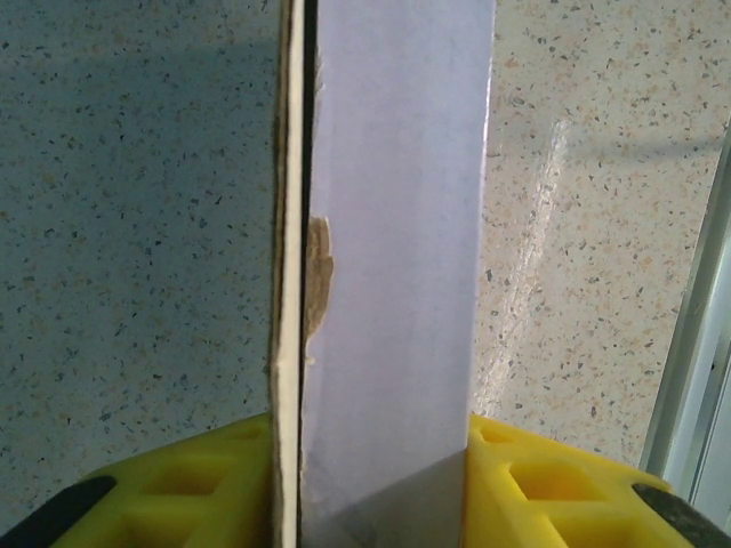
From this vantage point, how far off is pixel column 142, row 392?
(A) 30 cm (B) 13 cm (C) 20 cm
(C)
From where this photo was taken, how far away is pixel column 540, row 72?
(A) 174 cm (B) 20 cm (C) 85 cm (D) 41 cm
(B)
What depth would a depth sensor at the camera report for pixel column 432, row 402?
(A) 25 cm (B) 7 cm (C) 13 cm (D) 4 cm
(B)
What distance separates pixel column 229, row 105 from the camera?
(A) 9 cm (B) 19 cm
(B)
Can you measure pixel column 142, row 392 to pixel column 46, row 146?
(A) 24 cm (B) 16 cm (C) 11 cm
(C)
